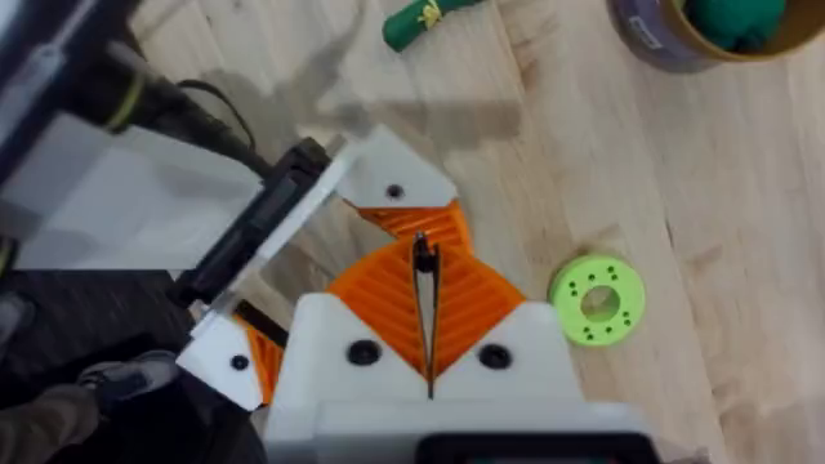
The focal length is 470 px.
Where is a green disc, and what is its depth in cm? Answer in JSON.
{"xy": [597, 289], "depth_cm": 45.5}
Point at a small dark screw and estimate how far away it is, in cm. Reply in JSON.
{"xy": [365, 349], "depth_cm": 14.0}
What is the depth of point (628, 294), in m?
0.440
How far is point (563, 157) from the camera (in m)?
0.425
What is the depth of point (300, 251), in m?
0.431
